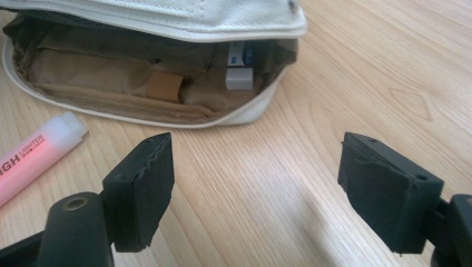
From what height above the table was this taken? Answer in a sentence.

The camera is 14.3 cm above the table.

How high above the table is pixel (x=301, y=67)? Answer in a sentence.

Pixel (x=301, y=67) is 0.0 cm above the table.

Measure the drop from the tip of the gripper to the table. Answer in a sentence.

To bring its tips level with the table, the hand must descend 3.9 cm.

